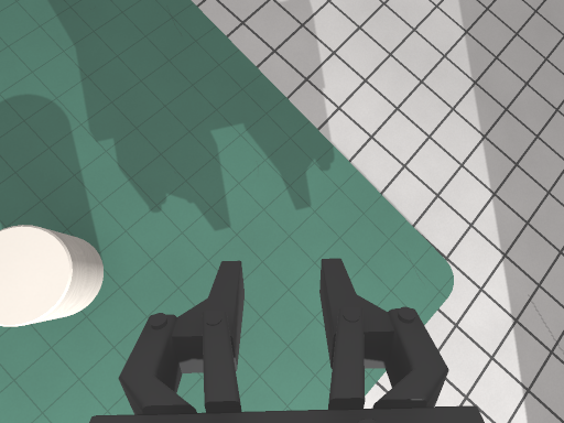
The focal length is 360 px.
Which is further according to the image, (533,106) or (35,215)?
(533,106)

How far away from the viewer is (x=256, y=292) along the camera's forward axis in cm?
14.4

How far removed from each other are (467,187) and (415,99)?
0.160 ft

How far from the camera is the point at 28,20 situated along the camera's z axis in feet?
0.506

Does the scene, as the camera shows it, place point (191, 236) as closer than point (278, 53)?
Yes

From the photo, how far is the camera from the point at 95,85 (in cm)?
15.2

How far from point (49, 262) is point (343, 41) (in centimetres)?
15.6

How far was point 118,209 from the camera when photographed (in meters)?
0.144

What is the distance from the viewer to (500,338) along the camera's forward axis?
15.5 centimetres

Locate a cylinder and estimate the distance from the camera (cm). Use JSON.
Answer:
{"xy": [45, 274], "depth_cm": 11.0}

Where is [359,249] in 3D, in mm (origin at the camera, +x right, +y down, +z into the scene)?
(34, 16, 153)

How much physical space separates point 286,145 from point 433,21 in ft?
0.344

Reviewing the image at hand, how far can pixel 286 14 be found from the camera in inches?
6.78

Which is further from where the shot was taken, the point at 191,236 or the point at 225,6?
the point at 225,6

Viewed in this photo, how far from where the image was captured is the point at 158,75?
0.157m

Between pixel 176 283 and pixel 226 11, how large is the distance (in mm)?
127

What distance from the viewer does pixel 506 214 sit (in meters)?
0.167

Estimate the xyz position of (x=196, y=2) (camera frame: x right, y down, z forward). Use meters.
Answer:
(-0.040, -0.098, 0.167)
